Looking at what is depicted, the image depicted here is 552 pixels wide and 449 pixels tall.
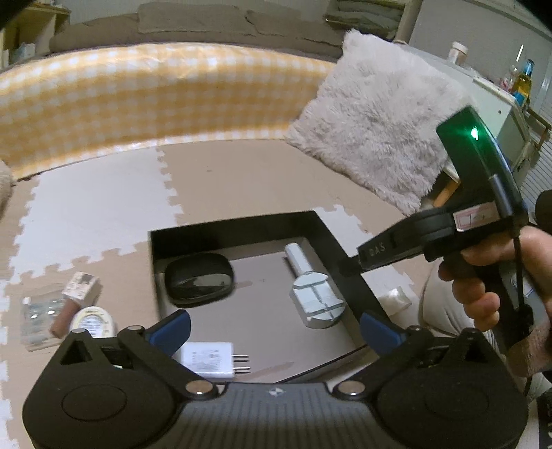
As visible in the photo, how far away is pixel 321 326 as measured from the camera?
0.274 meters

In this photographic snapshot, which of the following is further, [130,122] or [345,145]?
[345,145]

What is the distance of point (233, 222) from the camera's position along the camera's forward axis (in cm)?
27.7

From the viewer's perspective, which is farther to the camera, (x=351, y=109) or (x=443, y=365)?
(x=351, y=109)

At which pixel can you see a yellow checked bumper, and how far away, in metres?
(137, 100), 0.375 metres

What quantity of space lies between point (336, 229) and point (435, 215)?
289 mm

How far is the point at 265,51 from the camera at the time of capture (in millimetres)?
436

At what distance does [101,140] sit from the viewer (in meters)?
0.408

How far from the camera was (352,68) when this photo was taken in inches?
17.82

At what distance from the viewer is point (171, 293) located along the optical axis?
24.7 centimetres

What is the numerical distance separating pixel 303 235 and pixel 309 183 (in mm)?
196

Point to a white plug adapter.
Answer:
[210, 361]

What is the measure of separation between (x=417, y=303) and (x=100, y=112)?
646 mm

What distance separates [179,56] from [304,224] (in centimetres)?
39.2

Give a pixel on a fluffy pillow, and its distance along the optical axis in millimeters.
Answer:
(375, 127), 461 millimeters

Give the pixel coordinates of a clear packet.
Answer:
(37, 321)

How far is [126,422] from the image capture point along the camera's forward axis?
0.135 feet

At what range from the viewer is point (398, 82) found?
1.332ft

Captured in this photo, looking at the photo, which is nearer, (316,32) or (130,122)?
(130,122)

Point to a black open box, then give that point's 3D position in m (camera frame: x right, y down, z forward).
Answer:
(241, 226), at (-0.038, -0.028, 0.286)

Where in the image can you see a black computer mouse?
(199, 283)

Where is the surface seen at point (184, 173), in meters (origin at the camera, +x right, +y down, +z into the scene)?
(-0.164, -0.143, 0.433)

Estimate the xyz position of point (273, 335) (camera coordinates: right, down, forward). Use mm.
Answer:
(-2, 88, 263)
